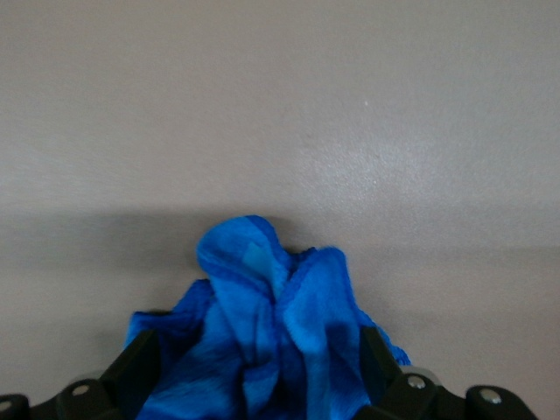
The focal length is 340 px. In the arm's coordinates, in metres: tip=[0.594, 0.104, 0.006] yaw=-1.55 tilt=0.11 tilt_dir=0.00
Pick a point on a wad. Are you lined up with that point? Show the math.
Wad: pixel (263, 297)
Going straight down, the gripper lands at: (259, 334)
Gap right in the picture ≈ 0.003 m
Gap up in the picture ≈ 0.024 m
Picture right, in the arm's axes = (cos(yaw), sin(yaw)) = (cos(-1.55), sin(-1.55)) = (0.021, -1.000)
Picture up, in the arm's axes = (-sin(yaw), cos(yaw)) = (1.000, 0.021)
Move = gap right × picture right + gap up × picture up = 0.003 × (0.021, -1.000) + 0.024 × (1.000, 0.021) = (0.024, -0.002) m
Target = tip + move = (0.594, 0.104) + (0.024, -0.002) = (0.618, 0.102) m
Length of the move = √(0.024² + (-0.002)²) = 0.024 m
Lined up (within 0.02 m)? 0.024 ≥ 0.02, so no
